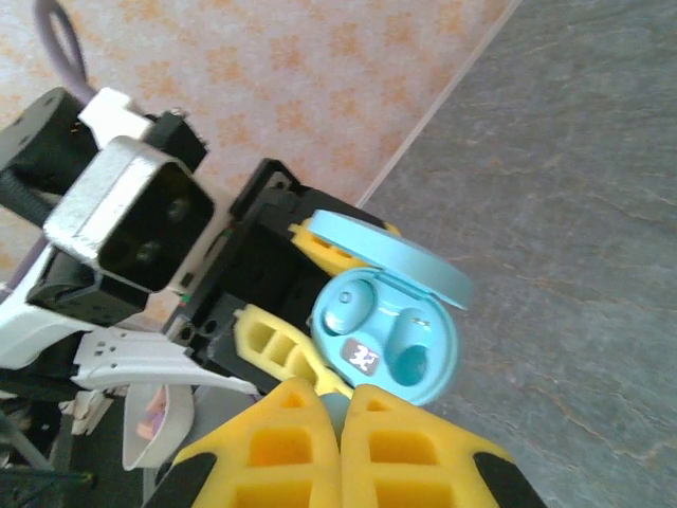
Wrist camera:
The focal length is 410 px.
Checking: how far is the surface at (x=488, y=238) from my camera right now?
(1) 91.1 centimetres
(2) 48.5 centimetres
(2) 48.5 centimetres

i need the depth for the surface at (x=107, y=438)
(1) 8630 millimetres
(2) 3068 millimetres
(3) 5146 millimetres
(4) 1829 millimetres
(2) 3068 millimetres

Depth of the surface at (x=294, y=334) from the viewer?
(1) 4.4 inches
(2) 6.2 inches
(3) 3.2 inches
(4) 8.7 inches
(2) 6.2 inches

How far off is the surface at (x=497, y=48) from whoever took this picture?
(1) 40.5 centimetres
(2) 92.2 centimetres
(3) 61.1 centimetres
(3) 61.1 centimetres

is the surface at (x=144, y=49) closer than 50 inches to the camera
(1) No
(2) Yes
(2) Yes

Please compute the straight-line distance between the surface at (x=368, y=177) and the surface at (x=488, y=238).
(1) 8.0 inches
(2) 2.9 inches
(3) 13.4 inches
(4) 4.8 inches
(3) 13.4 inches

